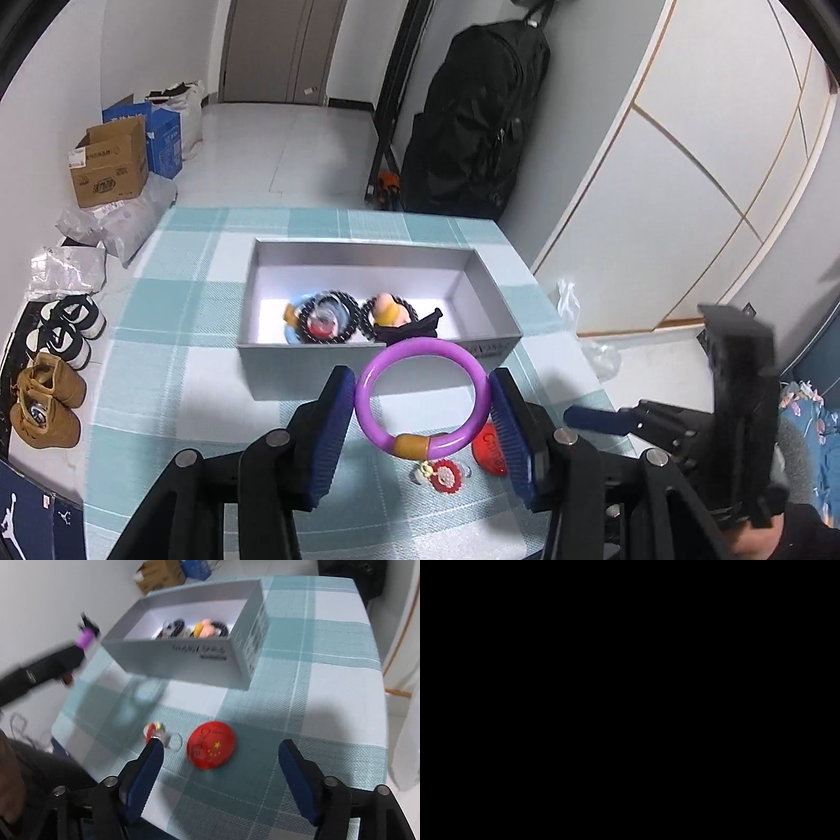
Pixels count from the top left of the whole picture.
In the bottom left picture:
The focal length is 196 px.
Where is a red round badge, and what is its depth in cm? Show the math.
Position in the image: (212, 744)
Endpoints: (192, 764), (229, 726)
Size in the image = sqrt((229 - 192)^2 + (764 - 726)^2) = 53 px
Physical size: about 4.2 cm
Distance = focal length * physical size / size in the image = 196 * 4.2 / 53 = 15.5 cm
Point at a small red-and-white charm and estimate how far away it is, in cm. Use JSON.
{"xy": [154, 729], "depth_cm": 17.4}
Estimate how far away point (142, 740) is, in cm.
17.9
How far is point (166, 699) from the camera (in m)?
0.201
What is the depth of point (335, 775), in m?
0.112
